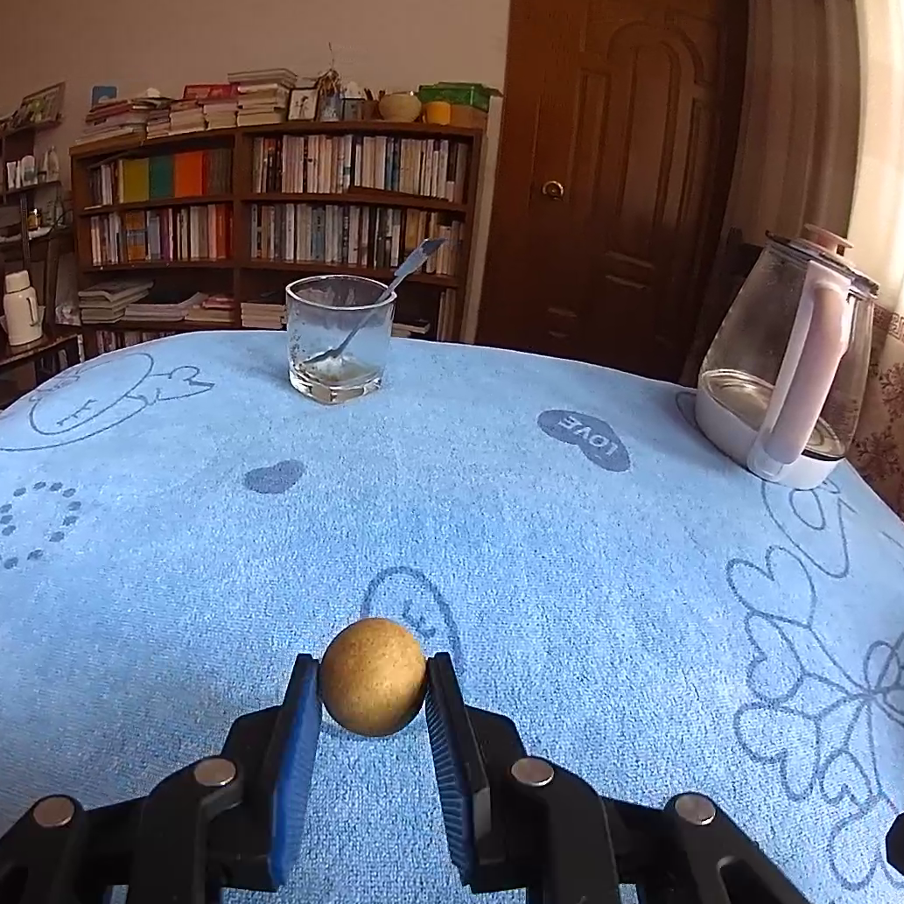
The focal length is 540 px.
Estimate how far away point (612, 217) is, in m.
1.519
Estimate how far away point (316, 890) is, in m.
0.129
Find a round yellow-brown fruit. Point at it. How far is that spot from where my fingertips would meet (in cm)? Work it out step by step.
Where the fingertips would meet: at (372, 671), depth: about 13.1 cm
Round yellow-brown fruit: at (375, 663), depth: about 11.0 cm
Ahead = object depth - fingertip depth = 11.0 - 13.1 = -2.1 cm
Right of the fingertips: about 0.1 cm
Down from the fingertips: about -0.7 cm
Straight-line distance = sqrt(ahead^2 + right^2 + down^2) = sqrt((-2.1)^2 + 0.1^2 + (-0.7)^2) = 2.2 cm
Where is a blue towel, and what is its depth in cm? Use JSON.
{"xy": [117, 572], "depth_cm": 21.5}
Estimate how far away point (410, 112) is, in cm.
131.5
